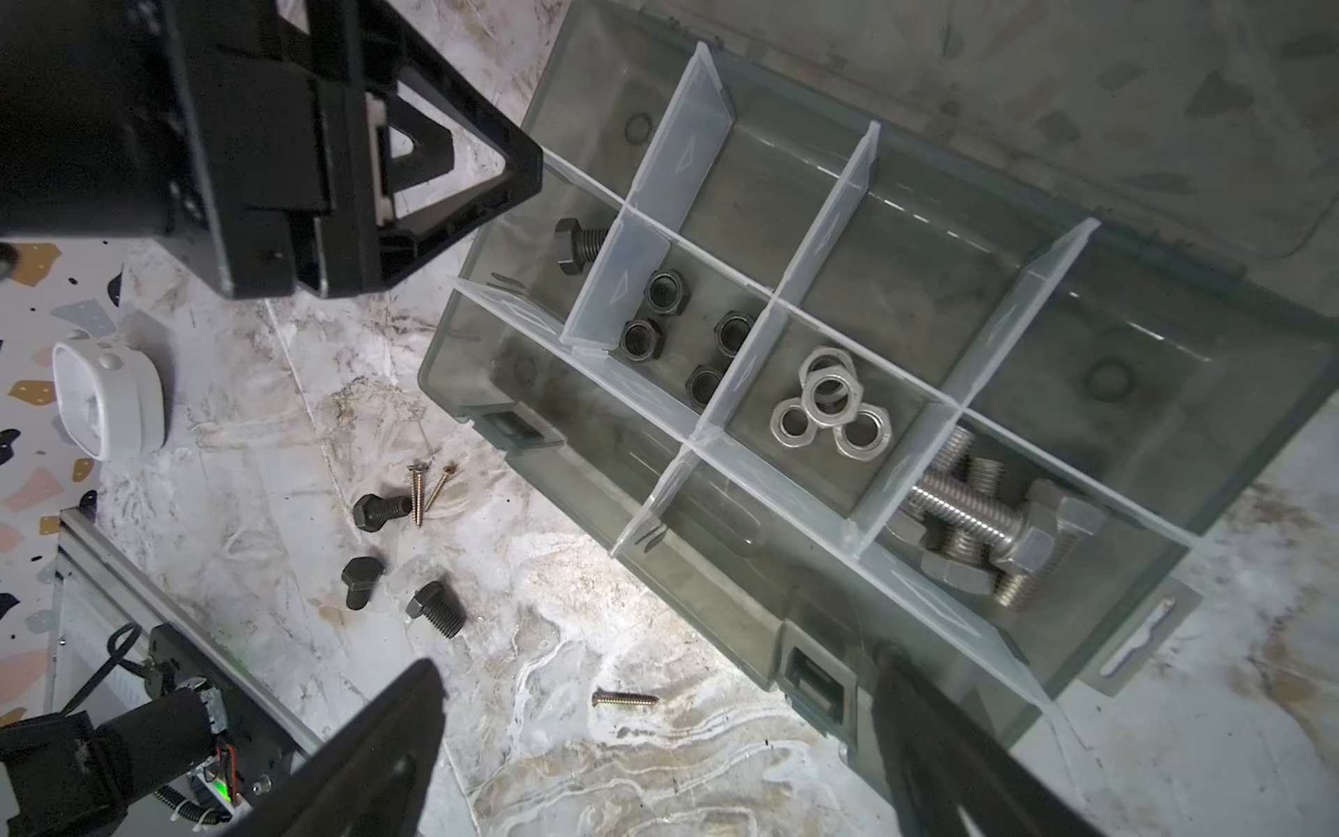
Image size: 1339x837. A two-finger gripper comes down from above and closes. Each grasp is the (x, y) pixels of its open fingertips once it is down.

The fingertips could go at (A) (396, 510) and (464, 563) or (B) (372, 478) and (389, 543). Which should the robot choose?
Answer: B

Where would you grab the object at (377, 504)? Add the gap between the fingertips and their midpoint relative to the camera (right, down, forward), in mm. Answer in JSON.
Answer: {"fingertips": [[384, 464], [390, 557]], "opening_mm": 62, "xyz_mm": [-191, 62, 329]}

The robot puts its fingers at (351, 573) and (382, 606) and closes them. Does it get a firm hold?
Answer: Yes

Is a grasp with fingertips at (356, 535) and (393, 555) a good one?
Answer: No

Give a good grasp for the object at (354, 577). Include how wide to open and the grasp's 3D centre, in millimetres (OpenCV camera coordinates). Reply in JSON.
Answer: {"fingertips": [[340, 557], [401, 593]], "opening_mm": 64, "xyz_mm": [-209, 107, 338]}

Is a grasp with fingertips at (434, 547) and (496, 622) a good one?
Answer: No

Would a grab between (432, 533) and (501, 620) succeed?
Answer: No

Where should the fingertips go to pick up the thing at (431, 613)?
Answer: [[412, 568], [480, 652]]

